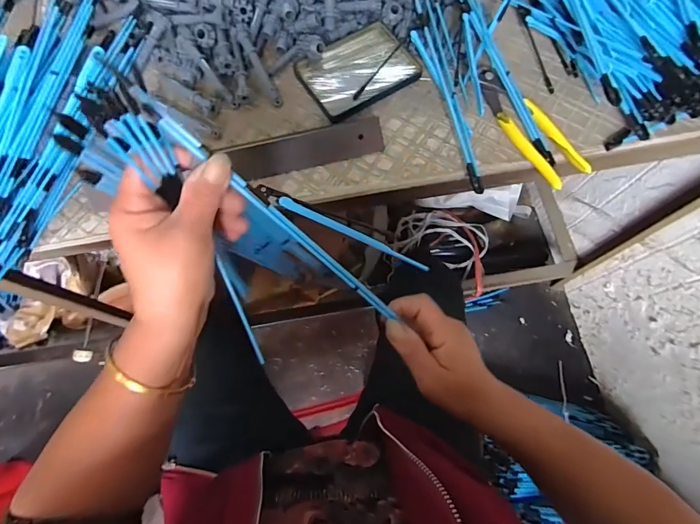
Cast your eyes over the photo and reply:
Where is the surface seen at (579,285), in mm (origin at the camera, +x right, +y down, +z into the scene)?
(656, 67, 1125)

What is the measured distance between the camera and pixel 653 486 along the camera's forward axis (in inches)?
11.51

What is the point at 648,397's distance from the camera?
902 millimetres

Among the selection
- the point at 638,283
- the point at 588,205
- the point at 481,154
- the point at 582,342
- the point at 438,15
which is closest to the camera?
the point at 481,154

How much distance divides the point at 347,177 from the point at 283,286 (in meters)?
0.751

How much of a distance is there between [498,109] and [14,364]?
54.82 inches

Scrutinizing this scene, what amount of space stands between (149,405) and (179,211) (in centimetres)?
13.9

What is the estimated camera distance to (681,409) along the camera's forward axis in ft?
2.666

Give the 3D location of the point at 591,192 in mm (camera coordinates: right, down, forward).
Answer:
(616, -178, 1005)

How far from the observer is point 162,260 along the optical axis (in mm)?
241

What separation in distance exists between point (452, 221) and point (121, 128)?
3.412 ft

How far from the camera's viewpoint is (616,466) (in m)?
0.297

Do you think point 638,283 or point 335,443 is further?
point 638,283

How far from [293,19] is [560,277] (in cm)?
99.6

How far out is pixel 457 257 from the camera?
1.149 meters

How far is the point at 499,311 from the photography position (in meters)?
1.176

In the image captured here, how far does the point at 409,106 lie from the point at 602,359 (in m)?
0.962

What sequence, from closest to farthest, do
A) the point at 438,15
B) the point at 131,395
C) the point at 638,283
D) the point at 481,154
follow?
the point at 131,395, the point at 481,154, the point at 438,15, the point at 638,283

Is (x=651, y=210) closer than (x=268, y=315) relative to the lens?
Yes

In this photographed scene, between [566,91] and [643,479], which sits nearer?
[643,479]

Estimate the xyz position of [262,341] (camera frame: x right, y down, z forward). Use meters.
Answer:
(-0.259, 0.235, 1.162)

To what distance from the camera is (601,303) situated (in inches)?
40.56

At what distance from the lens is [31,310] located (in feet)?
3.575
